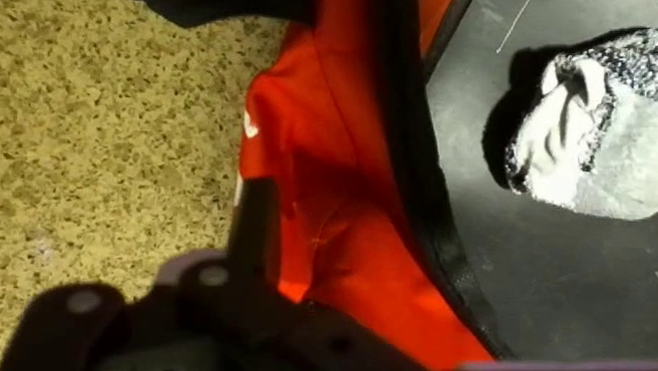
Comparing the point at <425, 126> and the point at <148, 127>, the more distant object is the point at <148, 127>.
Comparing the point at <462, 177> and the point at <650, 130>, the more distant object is the point at <462, 177>.
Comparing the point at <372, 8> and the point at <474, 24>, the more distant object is the point at <474, 24>.
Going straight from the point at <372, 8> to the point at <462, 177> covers 5.2 in.
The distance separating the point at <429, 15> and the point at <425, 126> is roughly 2.7 in.
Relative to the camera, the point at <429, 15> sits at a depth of 13.3 in.
